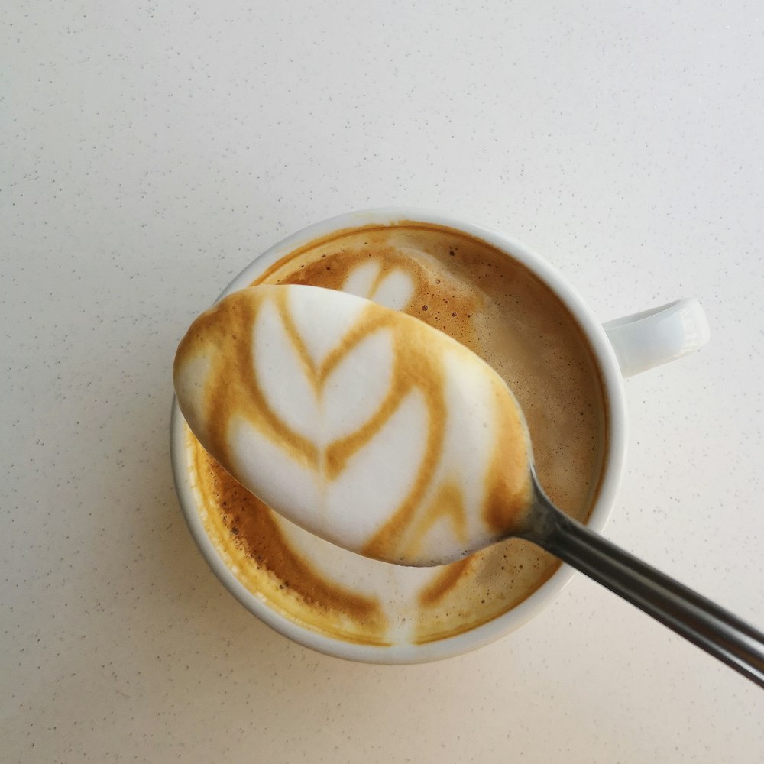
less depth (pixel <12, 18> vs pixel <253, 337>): pixel <253, 337>
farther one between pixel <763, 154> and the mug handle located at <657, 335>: pixel <763, 154>
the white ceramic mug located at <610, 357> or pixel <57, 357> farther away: pixel <57, 357>
